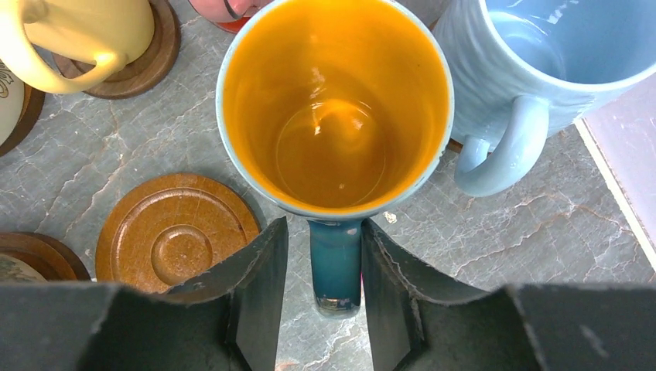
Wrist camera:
From the camera's view, which way, left or right, would the light blue mug near (548, 57) need to slide to meet the gripper? Answer: left
Scanning the image from right to left, would you reach the yellow mug near (97, 31) before or after the gripper? Answer: after
For the light blue mug near (548, 57) to switch to the other side of the gripper, must it move right or left in the camera's view? Answer: left
From the camera's view, does putting your hand on the left side of the orange-lined mug near (336, 88) and pushing move the orange-lined mug near (336, 88) toward the yellow mug near (97, 31)? Answer: no
